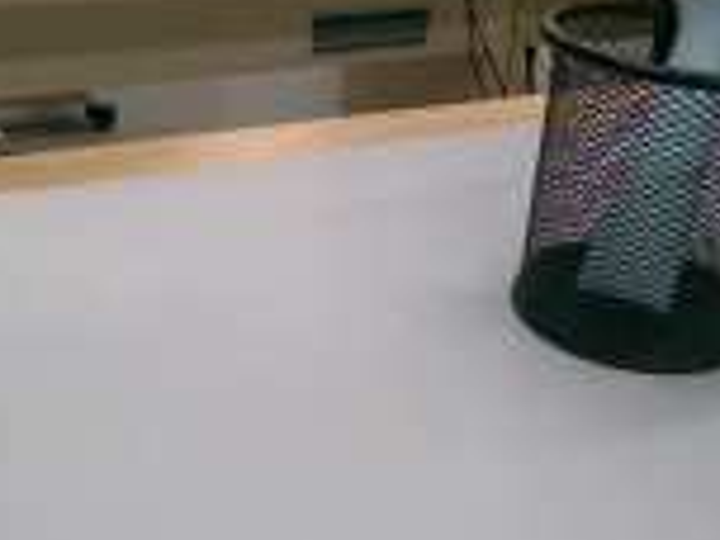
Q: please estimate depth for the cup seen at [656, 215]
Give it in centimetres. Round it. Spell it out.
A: thirty-one centimetres
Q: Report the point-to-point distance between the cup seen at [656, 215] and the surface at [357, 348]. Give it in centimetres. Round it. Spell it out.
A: ten centimetres
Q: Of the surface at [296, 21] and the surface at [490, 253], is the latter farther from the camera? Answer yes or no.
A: no
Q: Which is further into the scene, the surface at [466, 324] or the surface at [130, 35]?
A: the surface at [130, 35]
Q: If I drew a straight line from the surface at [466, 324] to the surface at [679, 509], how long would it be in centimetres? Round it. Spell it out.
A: ten centimetres
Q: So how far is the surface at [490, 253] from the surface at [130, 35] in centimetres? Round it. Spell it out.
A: one hundred nineteen centimetres
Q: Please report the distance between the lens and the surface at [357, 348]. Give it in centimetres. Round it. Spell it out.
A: thirty-three centimetres
